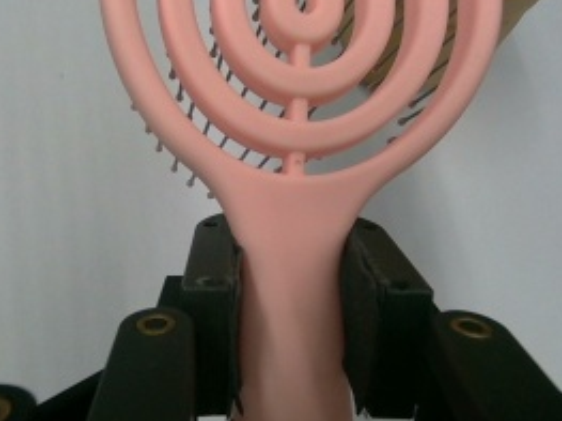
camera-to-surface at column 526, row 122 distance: 10.6 inches
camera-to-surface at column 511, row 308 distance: 9.3 inches
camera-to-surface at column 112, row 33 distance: 3.2 inches
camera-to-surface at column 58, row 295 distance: 7.5 inches
